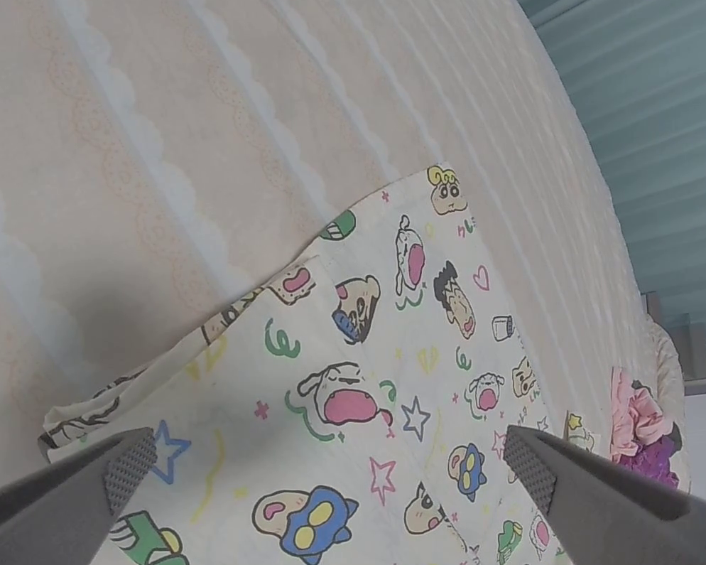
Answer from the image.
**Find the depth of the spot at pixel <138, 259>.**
141 mm

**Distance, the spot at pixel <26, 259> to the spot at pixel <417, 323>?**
222 mm

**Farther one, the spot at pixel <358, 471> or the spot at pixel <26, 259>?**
the spot at pixel <358, 471>

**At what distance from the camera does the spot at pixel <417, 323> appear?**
250 mm

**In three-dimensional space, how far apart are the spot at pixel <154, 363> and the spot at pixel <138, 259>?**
46 mm

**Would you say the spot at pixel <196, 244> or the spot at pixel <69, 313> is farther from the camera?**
the spot at pixel <196, 244>

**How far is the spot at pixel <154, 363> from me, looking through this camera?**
126 mm

